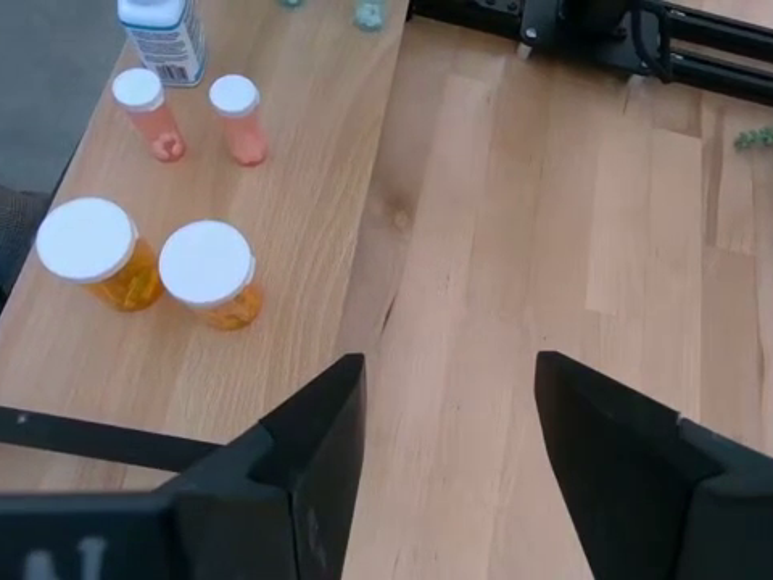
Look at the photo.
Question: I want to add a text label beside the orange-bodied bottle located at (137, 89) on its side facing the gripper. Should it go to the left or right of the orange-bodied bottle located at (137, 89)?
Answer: Right.

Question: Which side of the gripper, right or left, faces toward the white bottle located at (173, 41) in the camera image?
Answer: Left.

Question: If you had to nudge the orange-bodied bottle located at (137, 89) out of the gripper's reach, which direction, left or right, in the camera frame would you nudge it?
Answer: Left.

